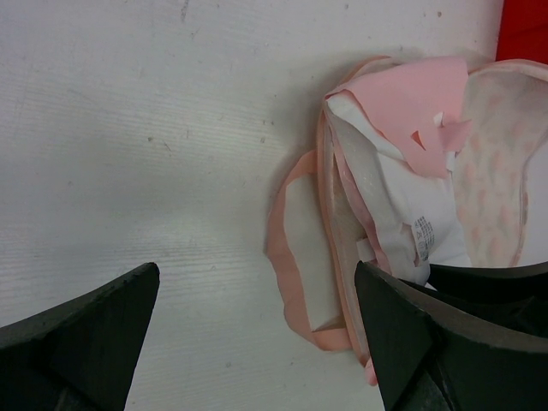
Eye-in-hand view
How far off is the bag at pixel (x=505, y=96) from whoever took this picture?
Answer: Approximately 0.415 meters.
Looking at the gripper, is the bag at pixel (x=505, y=96) off to its left or its right?
Answer: Right.
